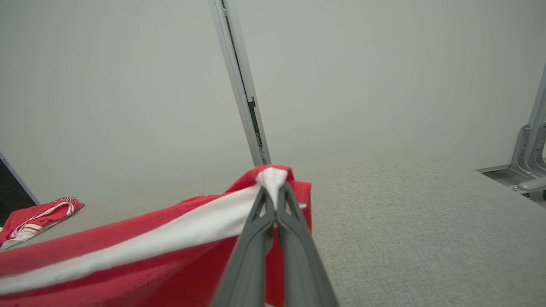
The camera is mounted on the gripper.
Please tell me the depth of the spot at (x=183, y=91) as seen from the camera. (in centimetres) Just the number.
71.8
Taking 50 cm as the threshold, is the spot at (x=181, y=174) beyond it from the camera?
Yep.
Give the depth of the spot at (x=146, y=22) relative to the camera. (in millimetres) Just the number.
634
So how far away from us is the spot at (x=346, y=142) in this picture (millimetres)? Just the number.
793
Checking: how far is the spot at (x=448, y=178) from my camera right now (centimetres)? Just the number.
32.9
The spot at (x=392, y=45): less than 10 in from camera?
Nope.
